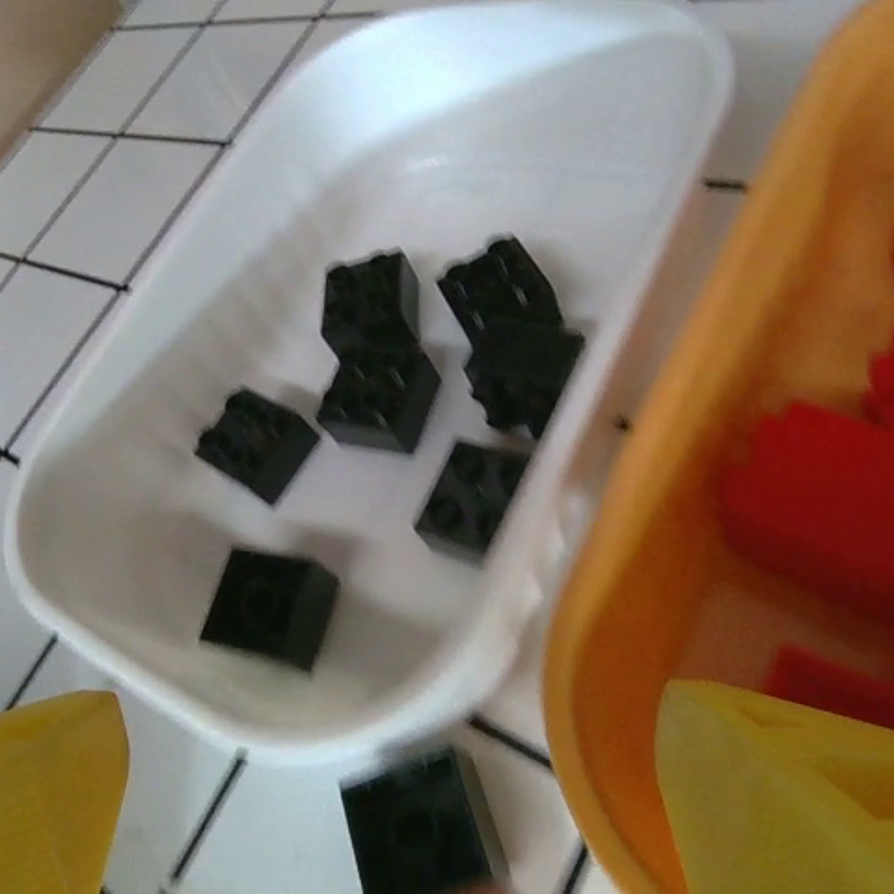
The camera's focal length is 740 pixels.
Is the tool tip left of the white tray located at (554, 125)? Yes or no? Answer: Yes
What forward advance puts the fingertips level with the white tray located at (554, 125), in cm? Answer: Around 23.0 cm
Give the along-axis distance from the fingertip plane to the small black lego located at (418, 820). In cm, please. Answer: Around 5.2 cm
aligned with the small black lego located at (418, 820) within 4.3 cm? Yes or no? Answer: No
